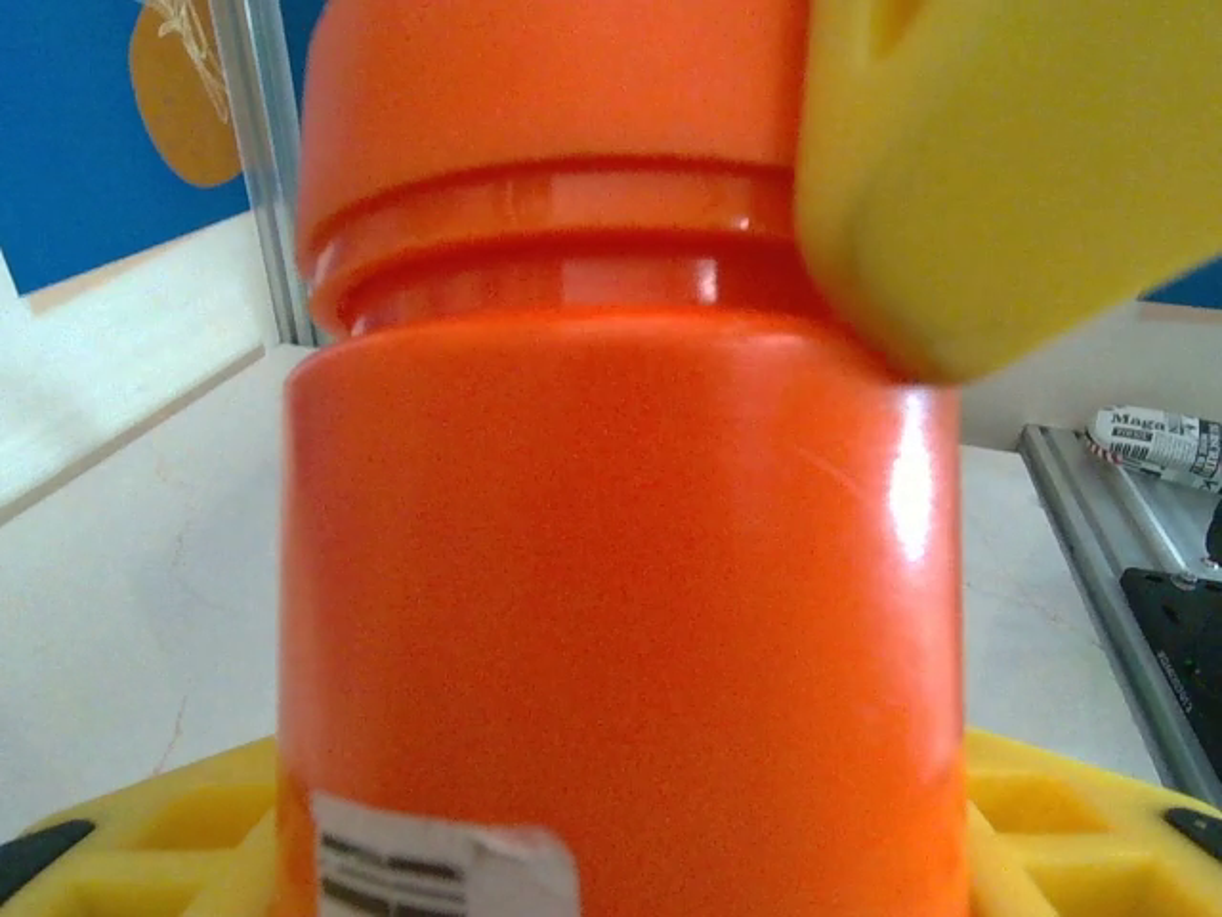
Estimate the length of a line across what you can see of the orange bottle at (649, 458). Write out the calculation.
Actual span: about 5.3 cm
Edge pixels: (285, 458), (959, 458)
Span in the image = 959 - 285 = 674 px
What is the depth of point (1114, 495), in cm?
58.4
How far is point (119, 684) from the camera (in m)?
0.391
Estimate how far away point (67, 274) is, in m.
0.543
